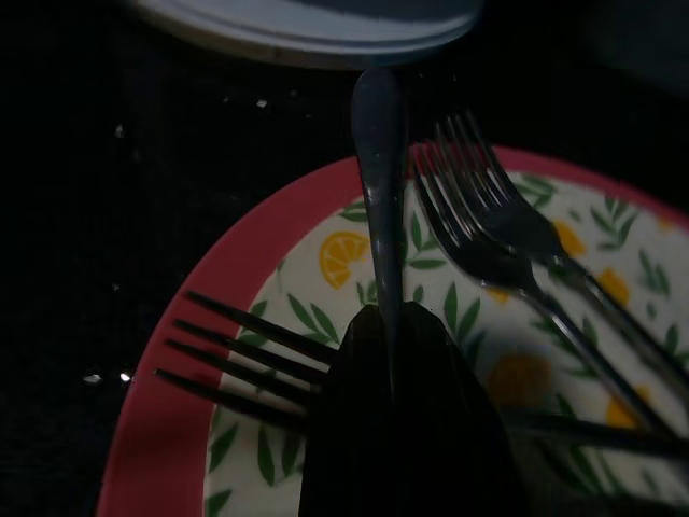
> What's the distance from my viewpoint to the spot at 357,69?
about 7.9 in
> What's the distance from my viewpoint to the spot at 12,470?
about 3.7 in
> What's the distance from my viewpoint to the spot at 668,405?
about 4.8 in
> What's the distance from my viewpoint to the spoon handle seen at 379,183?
about 5.3 in
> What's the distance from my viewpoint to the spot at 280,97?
about 7.2 in
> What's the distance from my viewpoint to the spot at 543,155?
about 7.5 in
